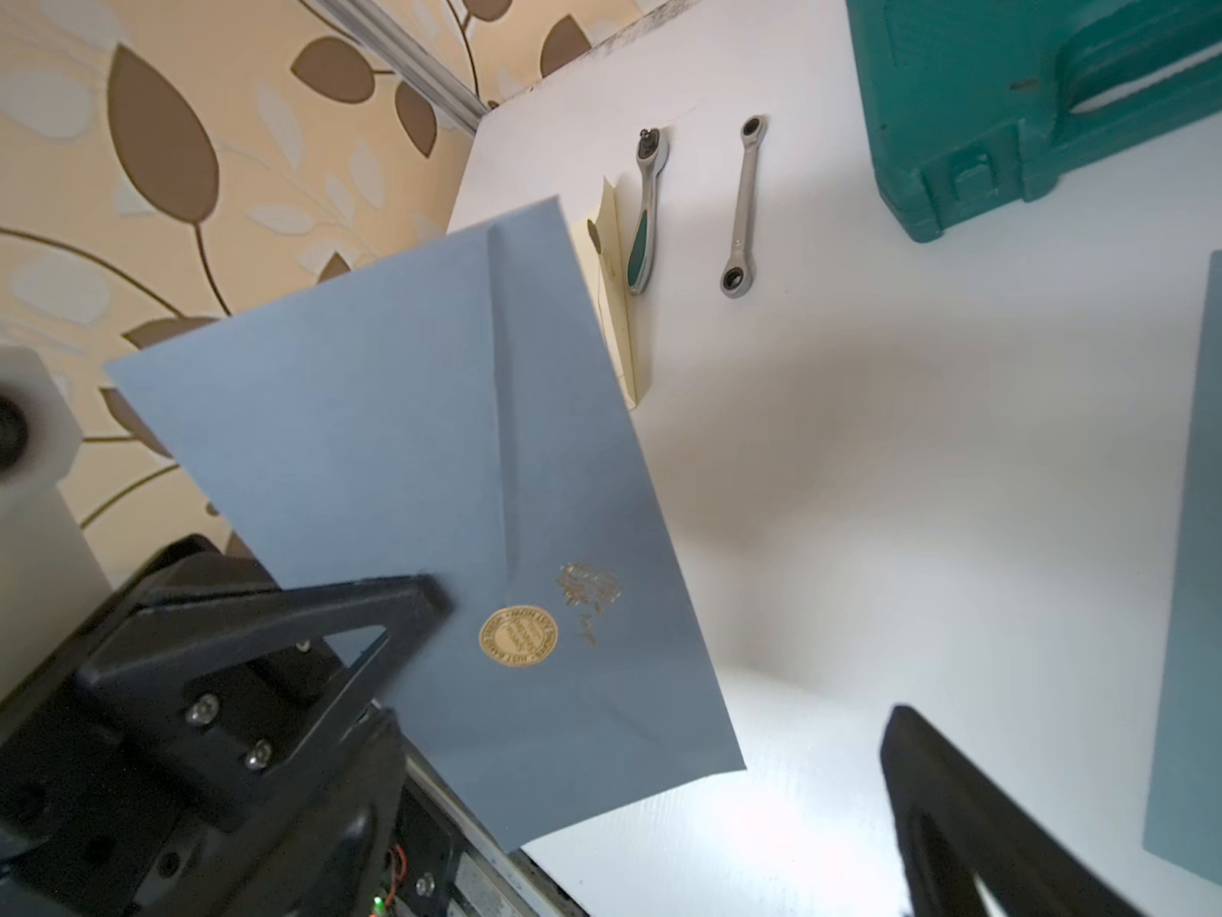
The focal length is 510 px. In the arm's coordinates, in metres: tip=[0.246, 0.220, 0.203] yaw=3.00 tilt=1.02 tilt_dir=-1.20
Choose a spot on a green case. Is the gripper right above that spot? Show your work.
Green case: pixel (983, 78)
Where the gripper would land: (906, 698)
Gap right in the image ≈ 0.089 m
Gap up in the image ≈ 0.254 m
Image right, in the arm's axes = (cos(yaw), sin(yaw)) = (cos(3.00), sin(3.00)) = (-0.990, 0.141)
Image up, in the arm's axes = (-sin(yaw), cos(yaw)) = (-0.141, -0.990)
Move = gap right × image right + gap up × image up = 0.089 × (-0.990, 0.141) + 0.254 × (-0.141, -0.990) = (-0.124, -0.239) m
Goal = tip + move = (0.246, 0.220) + (-0.124, -0.239) = (0.122, -0.019) m
Length of the move = √((-0.124)² + (-0.239)²) = 0.269 m
Lined up (within 0.02 m)? 0.269 ≥ 0.02, so no
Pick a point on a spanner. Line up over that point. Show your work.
Spanner: pixel (738, 269)
Where the gripper would land: (906, 698)
Gap right in the image ≈ -0.062 m
Gap up in the image ≈ 0.255 m
Image right, in the arm's axes = (cos(yaw), sin(yaw)) = (cos(3.00), sin(3.00)) = (-0.990, 0.141)
Image up, in the arm's axes = (-sin(yaw), cos(yaw)) = (-0.141, -0.990)
Move = gap right × image right + gap up × image up = -0.062 × (-0.990, 0.141) + 0.255 × (-0.141, -0.990) = (0.025, -0.261) m
Goal = tip + move = (0.246, 0.220) + (0.025, -0.261) = (0.271, -0.041) m
Length of the move = √(0.025² + (-0.261)²) = 0.262 m
Lined up before the move (within 0.02 m)? 0.262 ≥ 0.02, so no
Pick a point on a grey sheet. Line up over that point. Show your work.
Grey sheet: pixel (397, 422)
Where the gripper would land: (906, 698)
Gap right in the image ≈ -0.061 m
Gap up in the image ≈ 0.068 m
Image right, in the arm's axes = (cos(yaw), sin(yaw)) = (cos(3.00), sin(3.00)) = (-0.990, 0.141)
Image up, in the arm's axes = (-sin(yaw), cos(yaw)) = (-0.141, -0.990)
Move = gap right × image right + gap up × image up = -0.061 × (-0.990, 0.141) + 0.068 × (-0.141, -0.990) = (0.051, -0.076) m
Goal = tip + move = (0.246, 0.220) + (0.051, -0.076) = (0.297, 0.144) m
Length of the move = √(0.051² + (-0.076)²) = 0.092 m
Lined up before the move (within 0.02 m)? 0.092 ≥ 0.02, so no
